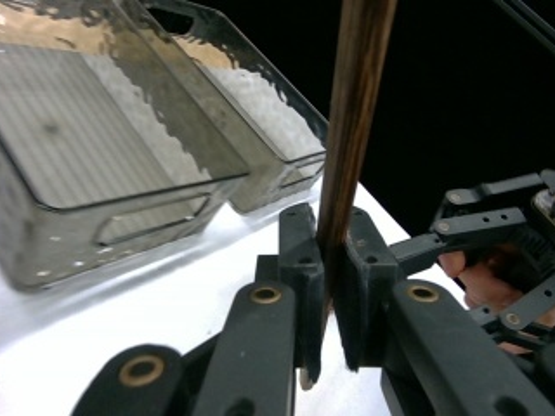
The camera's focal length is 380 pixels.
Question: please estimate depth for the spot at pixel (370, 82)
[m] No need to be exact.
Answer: 0.06 m.

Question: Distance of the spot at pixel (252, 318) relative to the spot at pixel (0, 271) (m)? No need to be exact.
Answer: 0.22 m.

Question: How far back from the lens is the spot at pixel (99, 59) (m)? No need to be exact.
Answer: 0.37 m.

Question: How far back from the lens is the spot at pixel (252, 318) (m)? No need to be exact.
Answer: 0.06 m.

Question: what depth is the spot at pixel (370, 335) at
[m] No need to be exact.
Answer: 0.08 m.

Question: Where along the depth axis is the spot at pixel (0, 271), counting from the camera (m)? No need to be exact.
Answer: 0.22 m.

